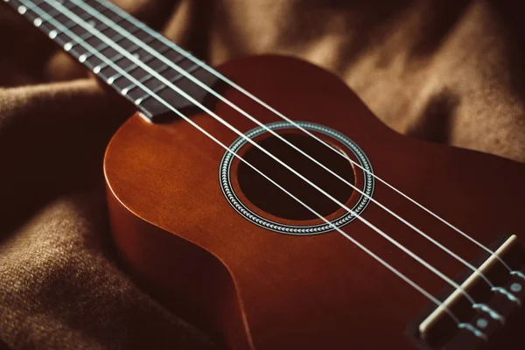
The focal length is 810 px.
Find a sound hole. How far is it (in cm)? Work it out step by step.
Pixel: (291, 180)
Opposite edges: (238, 171), (353, 183)
Size in the image = sqrt((353 - 238)**2 + (183 - 171)**2) = 116 px
True size ~ 5.6 cm
Distance = focal length * true size / size in the image = 810 * 5.6 / 116 = 39.1 cm
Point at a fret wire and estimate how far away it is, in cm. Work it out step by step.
Pixel: (171, 81)
Opposite edges: (137, 100), (199, 66)
Size in the image = sqrt((199 - 137)**2 + (100 - 66)**2) = 71 px
True size ~ 3.4 cm
Distance = focal length * true size / size in the image = 810 * 3.4 / 71 = 38.8 cm
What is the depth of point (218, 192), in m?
0.343
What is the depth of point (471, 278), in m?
0.310
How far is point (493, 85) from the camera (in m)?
0.387
